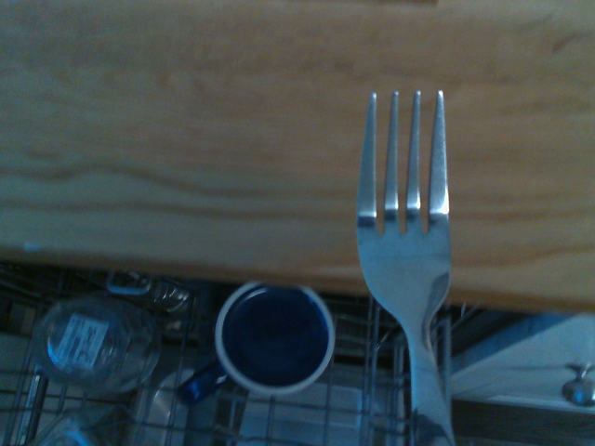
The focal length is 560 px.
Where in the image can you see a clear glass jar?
[89, 338]

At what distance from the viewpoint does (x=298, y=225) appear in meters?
0.25

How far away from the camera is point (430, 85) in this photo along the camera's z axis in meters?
0.27

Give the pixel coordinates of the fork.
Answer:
(404,265)

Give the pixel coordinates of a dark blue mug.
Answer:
(275, 336)
